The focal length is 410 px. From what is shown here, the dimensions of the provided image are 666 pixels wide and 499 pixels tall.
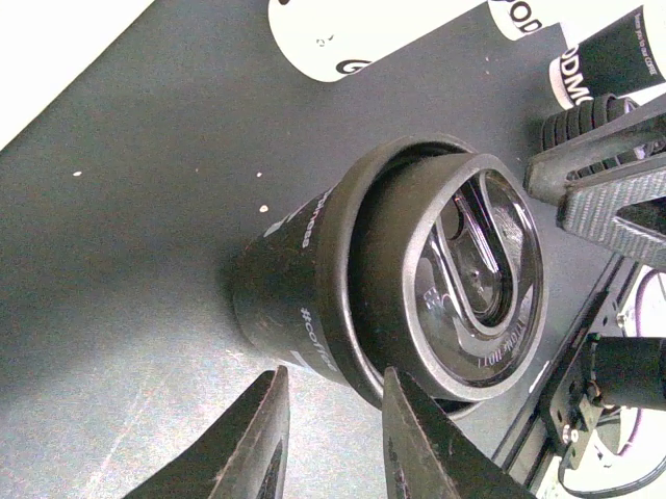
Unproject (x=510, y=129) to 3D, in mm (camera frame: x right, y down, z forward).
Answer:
(164, -114, 377)

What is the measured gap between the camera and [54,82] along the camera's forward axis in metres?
0.152

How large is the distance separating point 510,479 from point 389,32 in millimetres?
193

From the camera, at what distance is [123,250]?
0.161 m

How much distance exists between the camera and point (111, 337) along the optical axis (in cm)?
15.4

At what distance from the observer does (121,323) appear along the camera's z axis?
15.7 cm

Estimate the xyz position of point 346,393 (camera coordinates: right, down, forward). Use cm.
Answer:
(0.6, 7.5, 21.7)

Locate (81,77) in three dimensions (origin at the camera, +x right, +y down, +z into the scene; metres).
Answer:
(-0.100, -0.069, 0.161)

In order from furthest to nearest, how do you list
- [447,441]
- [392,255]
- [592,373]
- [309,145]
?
[592,373], [309,145], [392,255], [447,441]

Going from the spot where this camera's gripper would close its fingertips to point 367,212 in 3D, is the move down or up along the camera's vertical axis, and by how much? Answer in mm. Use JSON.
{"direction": "up", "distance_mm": 44}

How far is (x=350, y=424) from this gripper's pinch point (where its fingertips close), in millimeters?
134

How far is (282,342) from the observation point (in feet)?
0.474

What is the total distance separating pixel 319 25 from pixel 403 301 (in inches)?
6.29

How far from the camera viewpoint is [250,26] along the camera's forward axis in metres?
0.214

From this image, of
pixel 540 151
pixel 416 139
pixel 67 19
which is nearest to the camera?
pixel 416 139

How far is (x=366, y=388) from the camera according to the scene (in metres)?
0.104

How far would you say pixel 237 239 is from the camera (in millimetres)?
192

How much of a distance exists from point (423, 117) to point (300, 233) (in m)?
0.204

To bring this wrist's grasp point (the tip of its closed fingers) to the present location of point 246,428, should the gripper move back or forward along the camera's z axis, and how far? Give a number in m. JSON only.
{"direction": "back", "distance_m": 0.031}

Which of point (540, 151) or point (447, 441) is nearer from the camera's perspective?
point (447, 441)

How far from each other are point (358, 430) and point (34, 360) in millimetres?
152

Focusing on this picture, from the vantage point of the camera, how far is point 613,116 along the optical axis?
0.358 metres

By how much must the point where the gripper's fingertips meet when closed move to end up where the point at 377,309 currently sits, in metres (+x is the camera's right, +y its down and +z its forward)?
(0.010, -0.019, 0.005)

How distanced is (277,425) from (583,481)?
398 mm

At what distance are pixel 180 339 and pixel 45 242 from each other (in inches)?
2.41

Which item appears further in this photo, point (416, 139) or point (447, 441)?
point (416, 139)
